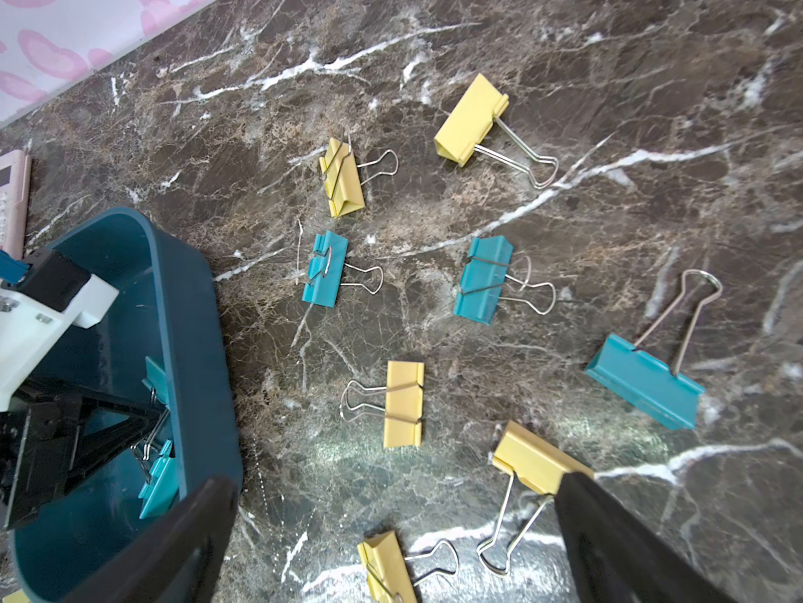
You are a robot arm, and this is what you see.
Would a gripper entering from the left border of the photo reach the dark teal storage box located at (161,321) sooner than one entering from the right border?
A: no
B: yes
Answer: B
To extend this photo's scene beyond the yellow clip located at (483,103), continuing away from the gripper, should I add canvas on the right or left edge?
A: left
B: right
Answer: B
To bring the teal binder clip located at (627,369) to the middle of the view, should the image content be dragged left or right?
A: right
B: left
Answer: B
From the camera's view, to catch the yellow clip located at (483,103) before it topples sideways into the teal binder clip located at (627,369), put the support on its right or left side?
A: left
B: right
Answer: B
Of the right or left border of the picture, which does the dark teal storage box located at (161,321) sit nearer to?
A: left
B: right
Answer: A
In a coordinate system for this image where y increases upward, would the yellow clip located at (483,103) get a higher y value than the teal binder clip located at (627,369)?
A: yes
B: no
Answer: A
